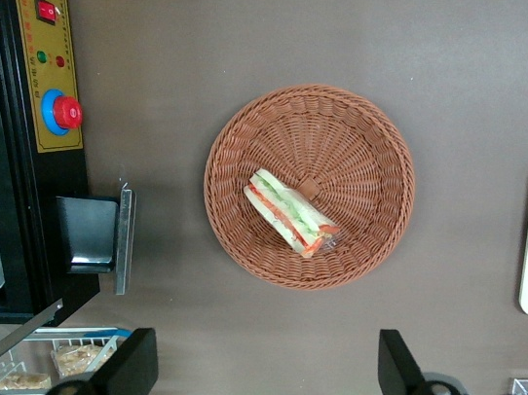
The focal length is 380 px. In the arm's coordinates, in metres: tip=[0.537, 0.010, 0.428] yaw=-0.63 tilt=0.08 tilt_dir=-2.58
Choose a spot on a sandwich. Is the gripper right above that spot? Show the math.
Sandwich: pixel (293, 214)
Where the gripper would land: (297, 182)
Error right in the picture ≈ -0.002 m
Error up in the picture ≈ -0.029 m
Picture right, in the arm's axes = (cos(yaw), sin(yaw)) = (cos(-0.63), sin(-0.63)) = (0.808, -0.589)
Picture up, in the arm's axes = (-sin(yaw), cos(yaw)) = (0.589, 0.808)
Move = error right × picture right + error up × picture up = -0.002 × (0.808, -0.589) + (-0.029) × (0.589, 0.808) = (-0.019, -0.022) m
New position = tip + move = (0.537, 0.010) + (-0.019, -0.022) = (0.518, -0.012) m
Distance to move = √((-0.019)² + (-0.022)²) = 0.029 m
Lined up (within 0.02 m)? 0.029 ≥ 0.02, so no
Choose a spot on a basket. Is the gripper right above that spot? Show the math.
Basket: pixel (374, 140)
Where the gripper would land: (297, 182)
Error right in the picture ≈ 0.111 m
Error up in the picture ≈ 0.062 m
Picture right, in the arm's axes = (cos(yaw), sin(yaw)) = (cos(-0.63), sin(-0.63)) = (0.808, -0.589)
Picture up, in the arm's axes = (-sin(yaw), cos(yaw)) = (0.589, 0.808)
Move = error right × picture right + error up × picture up = 0.111 × (0.808, -0.589) + 0.062 × (0.589, 0.808) = (0.126, -0.015) m
New position = tip + move = (0.537, 0.010) + (0.126, -0.015) = (0.663, -0.005) m
Distance to move = √(0.126² + (-0.015)²) = 0.127 m
Lined up (within 0.02 m)? 0.127 ≥ 0.02, so no
